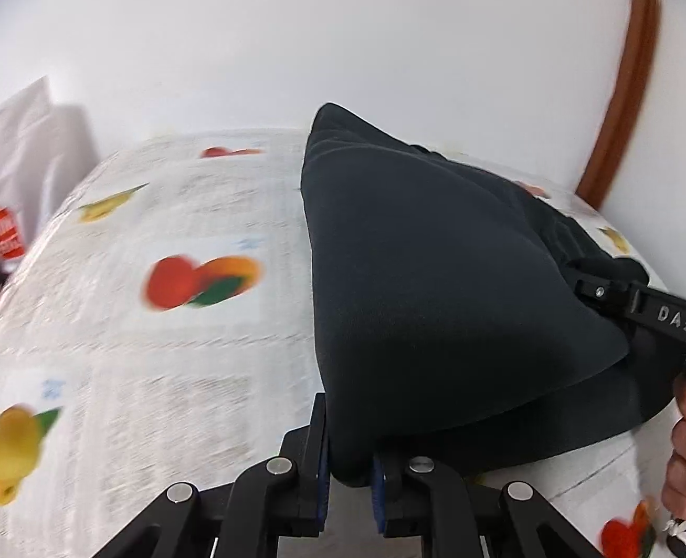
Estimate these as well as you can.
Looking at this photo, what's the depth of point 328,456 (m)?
0.079
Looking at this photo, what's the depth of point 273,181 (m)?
0.320
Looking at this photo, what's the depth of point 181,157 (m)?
0.348
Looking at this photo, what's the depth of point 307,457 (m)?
0.074
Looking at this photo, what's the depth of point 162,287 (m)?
0.188
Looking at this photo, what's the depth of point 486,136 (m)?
0.520
